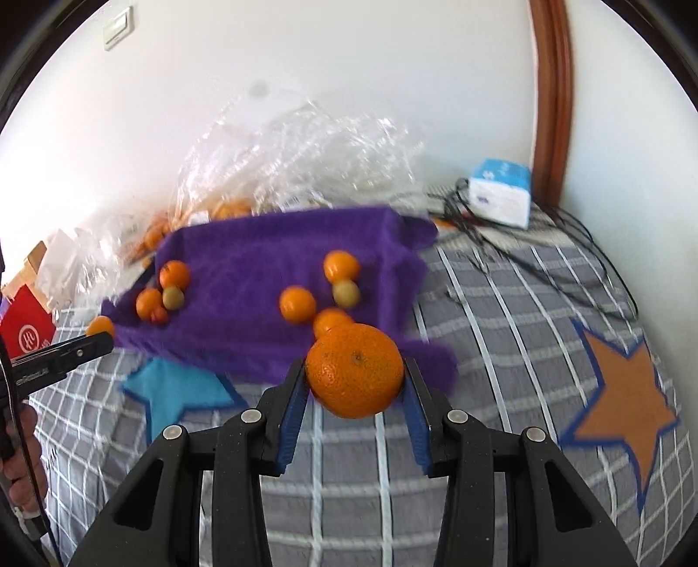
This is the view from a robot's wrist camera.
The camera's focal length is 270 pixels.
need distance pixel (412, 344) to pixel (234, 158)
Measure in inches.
16.1
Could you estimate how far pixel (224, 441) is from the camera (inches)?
2.4
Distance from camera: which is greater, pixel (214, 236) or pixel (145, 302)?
pixel (214, 236)
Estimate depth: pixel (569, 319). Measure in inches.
7.7
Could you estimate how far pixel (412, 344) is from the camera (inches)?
6.6
